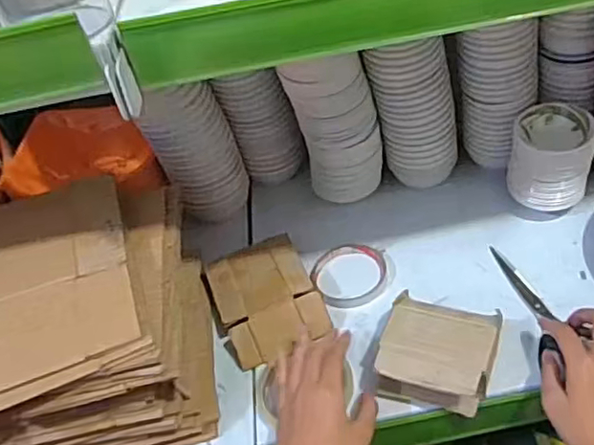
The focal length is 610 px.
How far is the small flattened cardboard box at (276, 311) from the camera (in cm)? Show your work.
Opposite edges: (230, 253), (274, 359)
Actual span ≈ 12.2 cm
Span in the image = √((274 - 230)² + (359 - 253)²) = 115 px
Distance from the camera = focal length × actual span / span in the image = 610 × 12.2 / 115 = 64.7 cm
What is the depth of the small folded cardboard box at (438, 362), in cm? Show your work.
Opposite edges: (379, 338), (493, 366)
Actual span ≈ 11.0 cm
Span in the image = √((493 - 379)² + (366 - 338)²) = 117 px
Distance from the camera = focal length × actual span / span in the image = 610 × 11.0 / 117 = 57.4 cm
